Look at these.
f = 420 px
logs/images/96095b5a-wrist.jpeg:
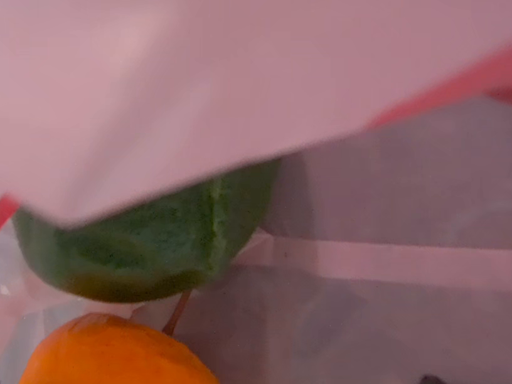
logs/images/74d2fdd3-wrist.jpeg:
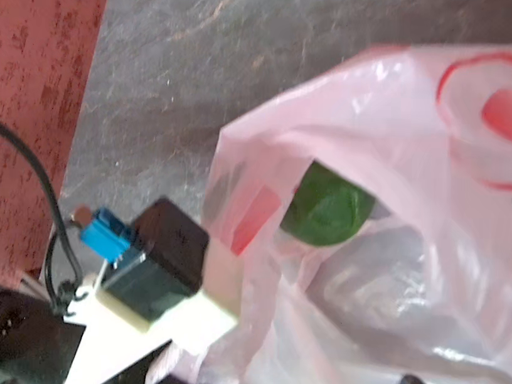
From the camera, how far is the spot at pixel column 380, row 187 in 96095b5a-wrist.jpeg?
12.3 cm
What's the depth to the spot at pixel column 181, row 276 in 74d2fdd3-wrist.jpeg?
15.4 cm
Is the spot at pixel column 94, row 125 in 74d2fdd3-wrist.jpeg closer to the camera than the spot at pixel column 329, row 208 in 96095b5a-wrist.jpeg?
No
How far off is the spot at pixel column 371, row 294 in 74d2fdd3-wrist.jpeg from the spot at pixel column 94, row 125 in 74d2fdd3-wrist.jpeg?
52.3 cm
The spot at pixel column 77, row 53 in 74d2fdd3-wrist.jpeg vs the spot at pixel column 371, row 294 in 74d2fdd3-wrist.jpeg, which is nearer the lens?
The spot at pixel column 371, row 294 in 74d2fdd3-wrist.jpeg
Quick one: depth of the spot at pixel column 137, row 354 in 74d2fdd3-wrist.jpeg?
17.1 cm
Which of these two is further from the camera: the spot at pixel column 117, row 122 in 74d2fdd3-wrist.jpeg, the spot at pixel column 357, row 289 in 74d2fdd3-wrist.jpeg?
The spot at pixel column 117, row 122 in 74d2fdd3-wrist.jpeg
